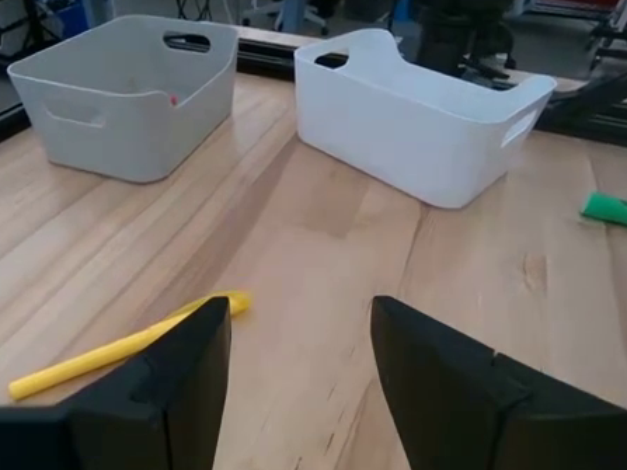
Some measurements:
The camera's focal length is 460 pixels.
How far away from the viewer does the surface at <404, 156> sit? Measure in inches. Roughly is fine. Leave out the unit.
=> 15
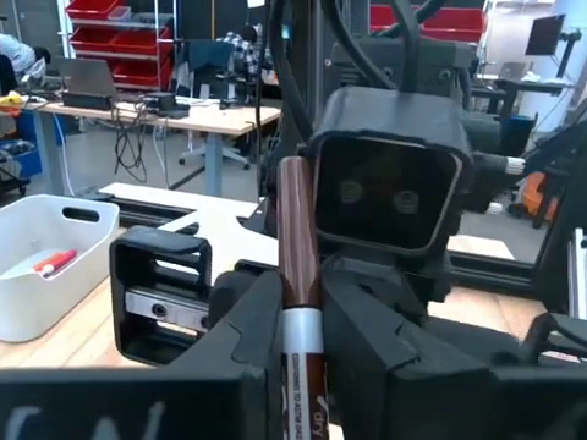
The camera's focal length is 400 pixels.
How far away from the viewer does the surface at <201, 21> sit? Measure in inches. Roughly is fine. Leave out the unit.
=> 176
